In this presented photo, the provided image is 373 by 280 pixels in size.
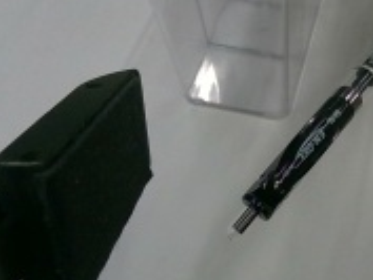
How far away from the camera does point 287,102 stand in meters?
0.234

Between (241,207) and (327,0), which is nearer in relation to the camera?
(241,207)

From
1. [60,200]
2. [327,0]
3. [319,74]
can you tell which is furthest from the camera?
[327,0]

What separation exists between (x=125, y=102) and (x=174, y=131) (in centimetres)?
16.0

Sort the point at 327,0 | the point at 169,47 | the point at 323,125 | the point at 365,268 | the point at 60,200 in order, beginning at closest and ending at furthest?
the point at 60,200, the point at 323,125, the point at 365,268, the point at 169,47, the point at 327,0

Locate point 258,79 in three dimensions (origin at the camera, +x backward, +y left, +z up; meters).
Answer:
(-0.221, -0.035, 0.030)

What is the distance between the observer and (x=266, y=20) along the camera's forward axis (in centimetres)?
18.2

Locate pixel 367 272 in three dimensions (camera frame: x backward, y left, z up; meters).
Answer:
(-0.197, -0.081, -0.060)

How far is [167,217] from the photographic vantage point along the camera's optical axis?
233 mm

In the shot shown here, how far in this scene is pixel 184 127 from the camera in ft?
0.842

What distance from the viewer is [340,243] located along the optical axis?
20.6 cm

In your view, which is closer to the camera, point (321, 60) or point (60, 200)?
point (60, 200)

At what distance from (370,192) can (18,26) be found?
245mm

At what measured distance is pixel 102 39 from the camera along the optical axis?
0.301m

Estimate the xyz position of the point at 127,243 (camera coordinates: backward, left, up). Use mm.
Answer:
(-232, 26, -49)

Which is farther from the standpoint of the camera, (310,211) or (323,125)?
(310,211)

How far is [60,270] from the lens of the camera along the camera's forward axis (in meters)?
0.080

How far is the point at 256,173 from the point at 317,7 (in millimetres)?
114

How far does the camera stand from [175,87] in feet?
0.887

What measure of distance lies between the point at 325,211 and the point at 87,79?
0.528 feet

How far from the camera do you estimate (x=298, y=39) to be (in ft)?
0.720

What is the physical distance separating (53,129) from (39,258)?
0.068 feet

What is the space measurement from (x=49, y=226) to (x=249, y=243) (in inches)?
6.03
